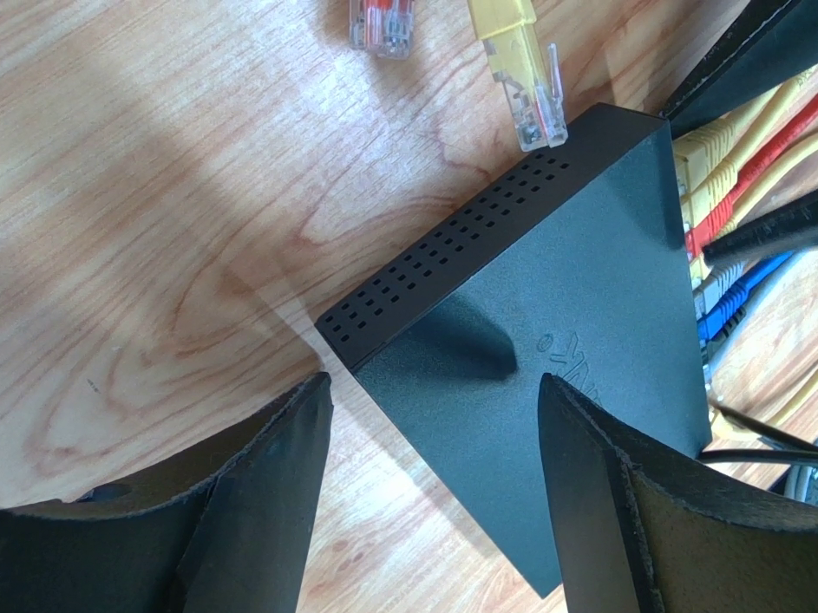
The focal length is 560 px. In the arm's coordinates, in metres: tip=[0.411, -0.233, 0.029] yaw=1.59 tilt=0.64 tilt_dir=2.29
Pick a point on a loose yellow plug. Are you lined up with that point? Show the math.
Loose yellow plug: pixel (520, 71)
Going straight down, the gripper lands at: (432, 389)
Offset right in the picture ≈ 0.008 m
Offset up in the picture ≈ 0.079 m
Picture right, in the arm's axes = (cos(yaw), sin(yaw)) = (cos(1.59), sin(1.59)) = (-0.019, 1.000)
Picture up, in the arm's axes = (-sin(yaw), cos(yaw)) = (-1.000, -0.019)
Move = offset right × picture right + offset up × picture up = 0.008 × (-0.019, 1.000) + 0.079 × (-1.000, -0.019) = (-0.079, 0.006) m
Target = tip + move = (0.411, -0.233) + (-0.079, 0.006) = (0.332, -0.227) m
Distance to move = √((-0.079)² + 0.006²) = 0.079 m
Lined up (within 0.02 m)? 0.079 ≥ 0.02, so no
